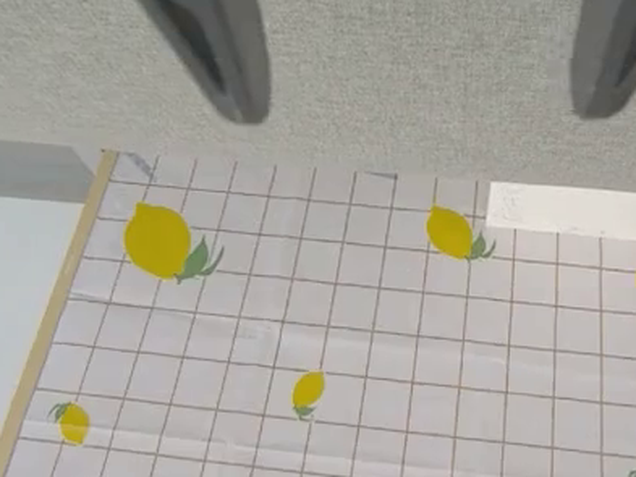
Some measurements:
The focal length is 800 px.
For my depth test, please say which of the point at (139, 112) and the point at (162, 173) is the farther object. the point at (162, 173)
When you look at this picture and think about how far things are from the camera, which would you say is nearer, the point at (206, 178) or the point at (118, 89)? the point at (118, 89)
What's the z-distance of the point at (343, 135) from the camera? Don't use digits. fifteen inches
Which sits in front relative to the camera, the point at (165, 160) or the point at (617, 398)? the point at (617, 398)
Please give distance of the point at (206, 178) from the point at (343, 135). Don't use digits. twenty-five inches
